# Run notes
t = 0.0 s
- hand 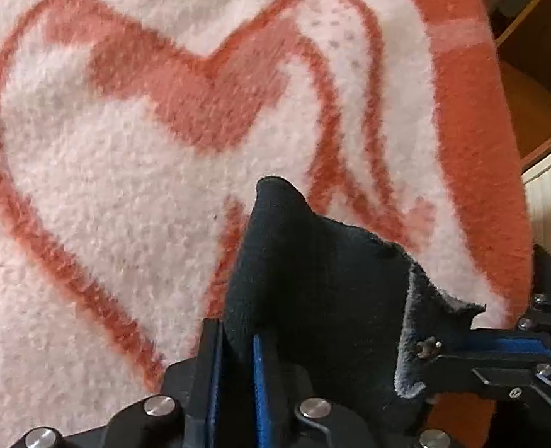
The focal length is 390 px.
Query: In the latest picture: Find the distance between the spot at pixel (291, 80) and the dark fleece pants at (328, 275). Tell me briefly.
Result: roughly 13.5 centimeters
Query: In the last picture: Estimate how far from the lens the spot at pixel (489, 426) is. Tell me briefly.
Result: 18.2 centimeters.
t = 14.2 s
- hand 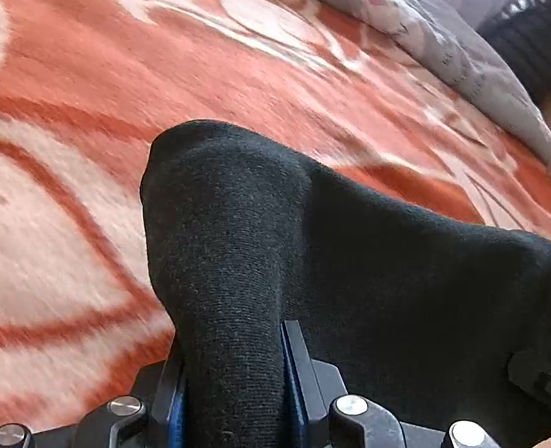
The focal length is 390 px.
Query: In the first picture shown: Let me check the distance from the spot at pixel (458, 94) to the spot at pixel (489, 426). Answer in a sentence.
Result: It's about 23.8 centimeters.
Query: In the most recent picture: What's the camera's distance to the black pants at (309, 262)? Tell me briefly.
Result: Looks like 13.2 centimeters.
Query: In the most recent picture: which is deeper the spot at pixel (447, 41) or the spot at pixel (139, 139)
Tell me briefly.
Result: Looks like the spot at pixel (447, 41).
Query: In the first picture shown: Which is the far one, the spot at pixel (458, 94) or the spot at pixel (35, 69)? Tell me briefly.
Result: The spot at pixel (458, 94), I'd say.
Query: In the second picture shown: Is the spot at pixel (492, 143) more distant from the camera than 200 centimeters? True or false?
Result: False
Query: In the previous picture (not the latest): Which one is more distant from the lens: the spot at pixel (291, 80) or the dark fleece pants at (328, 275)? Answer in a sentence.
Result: The farther one is the spot at pixel (291, 80).
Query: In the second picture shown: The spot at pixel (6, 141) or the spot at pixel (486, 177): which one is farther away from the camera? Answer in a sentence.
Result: The spot at pixel (486, 177) is the more distant one.
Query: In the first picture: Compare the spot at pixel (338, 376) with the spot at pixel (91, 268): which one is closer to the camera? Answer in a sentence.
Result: That would be the spot at pixel (338, 376).
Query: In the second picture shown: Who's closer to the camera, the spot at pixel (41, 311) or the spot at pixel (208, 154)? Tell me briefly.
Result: Looks like the spot at pixel (208, 154).
